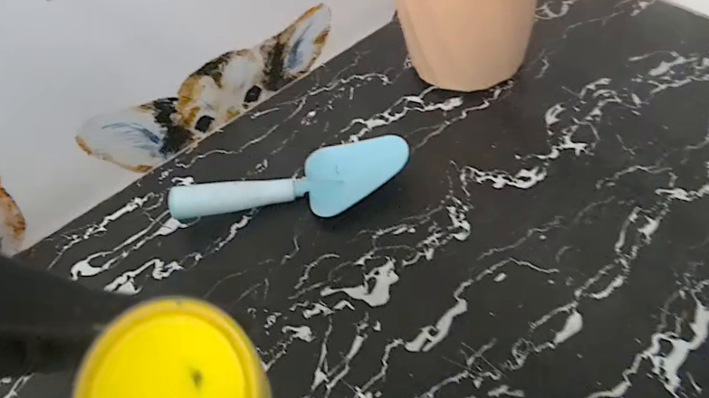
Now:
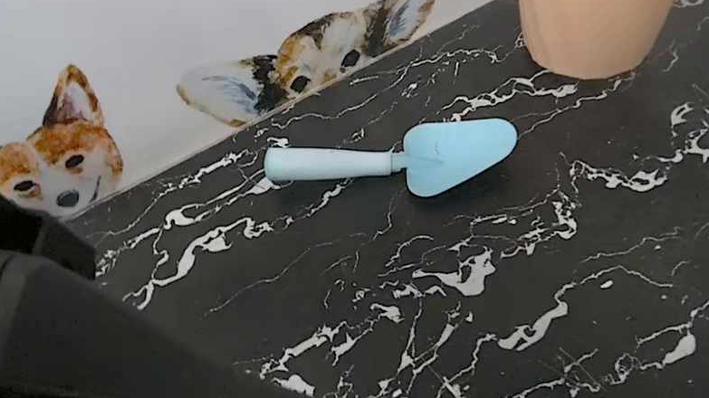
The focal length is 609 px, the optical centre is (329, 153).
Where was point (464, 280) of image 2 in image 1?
[370, 292]
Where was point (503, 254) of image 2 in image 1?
[404, 262]
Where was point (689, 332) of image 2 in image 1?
[575, 311]
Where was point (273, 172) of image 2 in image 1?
[179, 210]
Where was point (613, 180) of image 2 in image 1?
[499, 180]
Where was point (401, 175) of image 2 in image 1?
[304, 199]
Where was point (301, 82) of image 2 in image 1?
[205, 122]
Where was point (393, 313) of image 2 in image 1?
[304, 333]
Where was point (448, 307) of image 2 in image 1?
[357, 320]
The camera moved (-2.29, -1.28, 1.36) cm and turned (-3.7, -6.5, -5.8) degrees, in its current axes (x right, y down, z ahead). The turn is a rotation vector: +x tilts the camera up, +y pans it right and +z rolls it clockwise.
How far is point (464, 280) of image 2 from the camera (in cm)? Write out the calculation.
Match in image 1: (370, 292)
Lens distortion: small, but non-square pixels can throw off triangulation
Estimated depth ≈ 41.6 cm
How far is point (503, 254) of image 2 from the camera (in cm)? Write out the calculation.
Match in image 1: (404, 262)
Lens distortion: small
Without the rotation = (404, 262) rotated by (3.7, 6.5, 5.8) degrees = (465, 234)
Parallax in x = 465 - 503 = -38 px
Pixels from centre = 465 - 329 = 136 px
Depth = (focal length * move right - pixels from centre * move ahead) / parallax = (609 * (-2.29) - 136 * 1.36) / (-38) = (-1394.61 - 184.96) / (-38) = -1579.57 / (-38) = 41.6 cm
